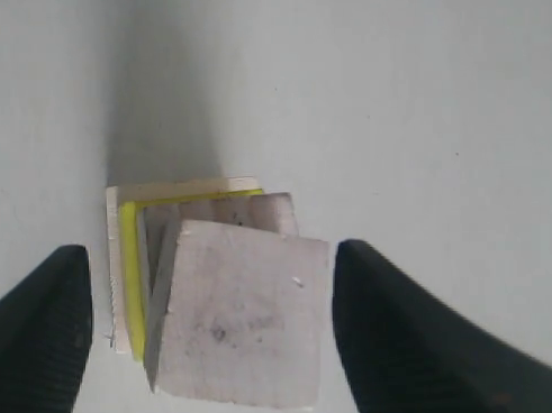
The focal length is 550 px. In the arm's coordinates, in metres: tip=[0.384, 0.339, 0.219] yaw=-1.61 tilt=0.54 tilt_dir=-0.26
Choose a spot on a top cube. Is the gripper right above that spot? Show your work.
Top cube: pixel (236, 314)
Where the gripper would land: (202, 279)
Gap right in the picture ≈ 0.008 m
Gap up in the picture ≈ -0.009 m
Picture right, in the arm's axes = (cos(yaw), sin(yaw)) = (cos(-1.61), sin(-1.61)) = (-0.039, -0.999)
Picture up, in the arm's axes = (-sin(yaw), cos(yaw)) = (0.999, -0.039)
Move = gap right * picture right + gap up * picture up = 0.008 * (-0.039, -0.999) + (-0.009) * (0.999, -0.039) = (-0.009, -0.008) m
New position = tip + move = (0.384, 0.339) + (-0.009, -0.008) = (0.375, 0.331) m
Distance to move = sqrt((-0.009)^2 + (-0.008)^2) = 0.012 m
Lined up (within 0.02 m)? 0.012 < 0.02, so yes
